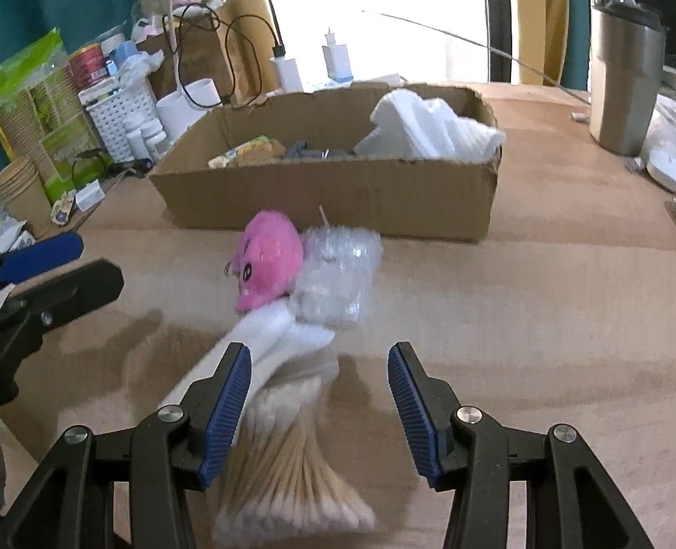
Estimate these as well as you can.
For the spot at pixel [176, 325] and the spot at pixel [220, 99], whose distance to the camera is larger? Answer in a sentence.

The spot at pixel [220, 99] is the farther one.

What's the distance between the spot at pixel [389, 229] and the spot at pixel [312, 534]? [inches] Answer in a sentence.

I'd say 7.4 inches.

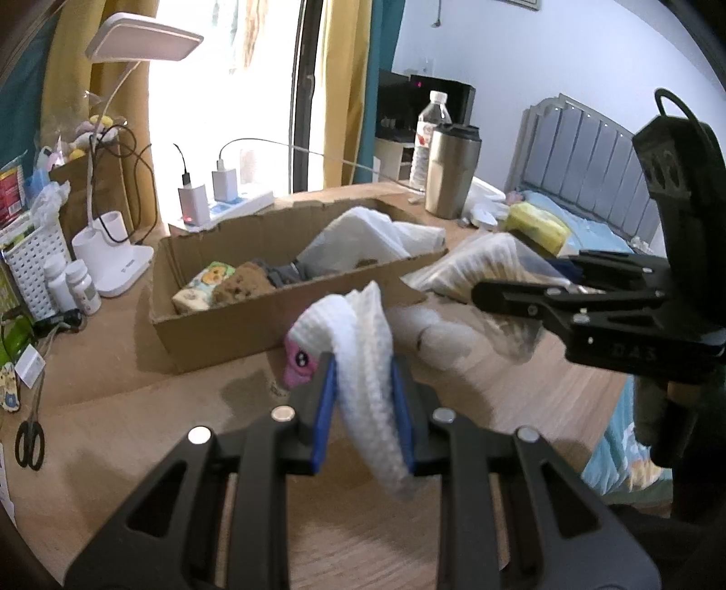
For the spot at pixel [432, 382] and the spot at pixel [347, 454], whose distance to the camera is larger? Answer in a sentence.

The spot at pixel [432, 382] is the farther one.

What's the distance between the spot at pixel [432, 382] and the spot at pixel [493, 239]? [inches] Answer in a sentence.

I'd say 4.8 inches.

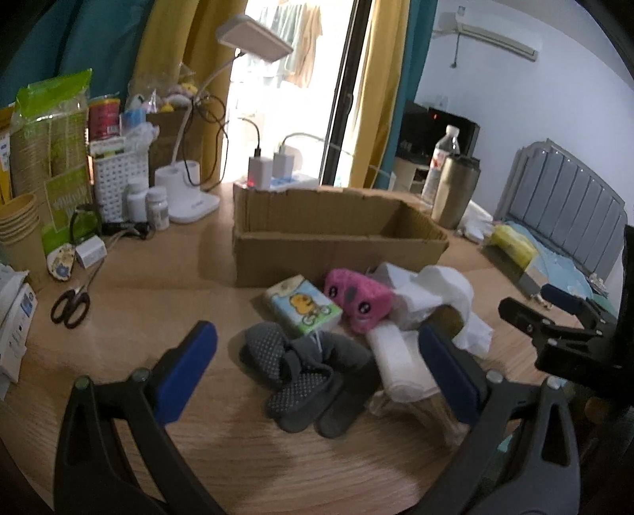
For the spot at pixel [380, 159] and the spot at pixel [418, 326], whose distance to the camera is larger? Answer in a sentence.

The spot at pixel [380, 159] is the farther one.

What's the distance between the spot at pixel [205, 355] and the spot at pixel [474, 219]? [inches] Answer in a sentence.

I'd say 23.4 inches.

